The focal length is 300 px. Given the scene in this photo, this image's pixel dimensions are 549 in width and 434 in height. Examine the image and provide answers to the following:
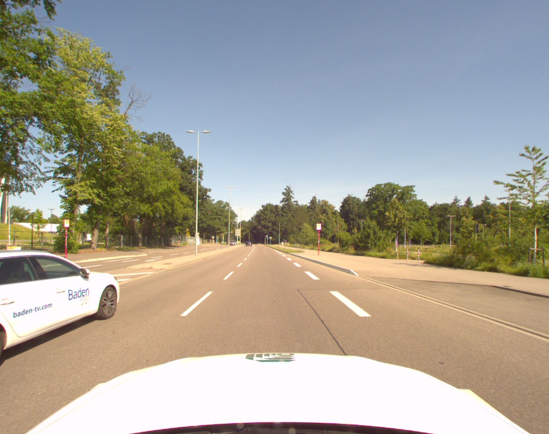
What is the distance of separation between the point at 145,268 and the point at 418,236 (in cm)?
5632

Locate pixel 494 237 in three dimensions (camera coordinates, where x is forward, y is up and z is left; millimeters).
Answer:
(18947, -1321, -13547)

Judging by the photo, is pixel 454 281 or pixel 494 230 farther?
pixel 494 230

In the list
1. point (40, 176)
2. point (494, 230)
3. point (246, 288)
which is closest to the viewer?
point (246, 288)

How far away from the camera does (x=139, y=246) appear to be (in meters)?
48.3

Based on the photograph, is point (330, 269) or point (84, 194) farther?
point (84, 194)

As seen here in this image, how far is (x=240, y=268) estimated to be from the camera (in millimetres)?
16601

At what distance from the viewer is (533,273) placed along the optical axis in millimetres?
13351

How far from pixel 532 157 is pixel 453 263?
6.77 m

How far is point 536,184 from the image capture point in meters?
15.3

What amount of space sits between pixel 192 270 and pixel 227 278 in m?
4.00

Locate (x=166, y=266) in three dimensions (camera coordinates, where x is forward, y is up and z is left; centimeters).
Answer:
(1728, -288, 638)

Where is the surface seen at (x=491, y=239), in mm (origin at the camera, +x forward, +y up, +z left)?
(18964, -1393, -13375)

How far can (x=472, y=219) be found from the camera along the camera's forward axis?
47370 millimetres

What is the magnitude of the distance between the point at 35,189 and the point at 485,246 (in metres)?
34.4

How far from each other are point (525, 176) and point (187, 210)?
4424cm

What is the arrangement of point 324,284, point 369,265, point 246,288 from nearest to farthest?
point 246,288, point 324,284, point 369,265

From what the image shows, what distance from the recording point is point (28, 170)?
80.6 ft

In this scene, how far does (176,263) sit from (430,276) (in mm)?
14654

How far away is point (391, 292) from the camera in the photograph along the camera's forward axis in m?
9.05

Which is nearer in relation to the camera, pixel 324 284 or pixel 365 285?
pixel 365 285

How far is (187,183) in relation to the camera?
186ft

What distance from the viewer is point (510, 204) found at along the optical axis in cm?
1602
